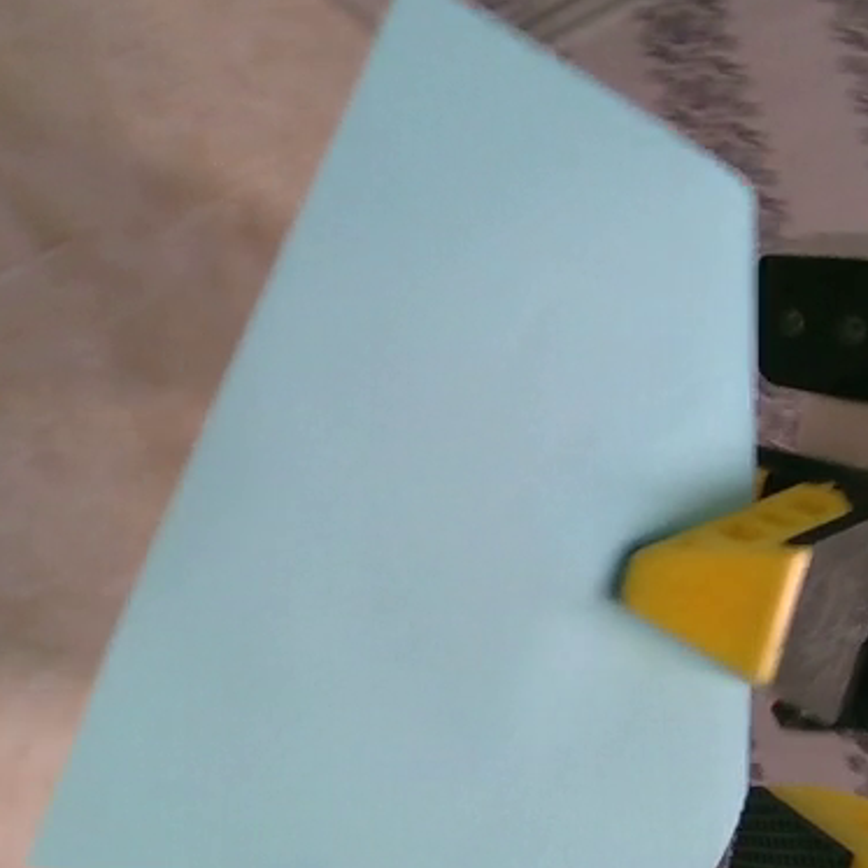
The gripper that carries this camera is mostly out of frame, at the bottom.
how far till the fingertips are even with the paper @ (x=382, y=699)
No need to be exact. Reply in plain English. It's 4 inches.
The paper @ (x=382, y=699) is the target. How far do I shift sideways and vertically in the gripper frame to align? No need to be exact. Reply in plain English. It's 1 inch right and 2 inches down.
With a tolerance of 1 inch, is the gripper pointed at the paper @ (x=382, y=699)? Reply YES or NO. NO.
